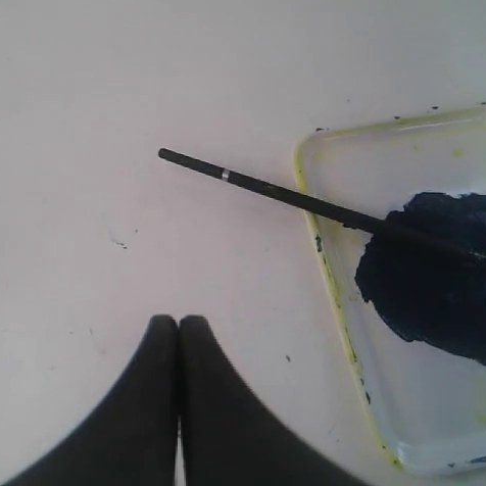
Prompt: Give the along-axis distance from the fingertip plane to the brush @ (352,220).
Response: 10.0 inches

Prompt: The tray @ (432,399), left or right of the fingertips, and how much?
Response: 6.8 inches to the right

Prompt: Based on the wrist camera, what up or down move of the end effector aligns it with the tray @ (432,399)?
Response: 6.3 inches down

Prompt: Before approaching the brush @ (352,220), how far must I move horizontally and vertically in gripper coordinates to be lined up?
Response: 5.3 inches to the right, then 2.5 inches down

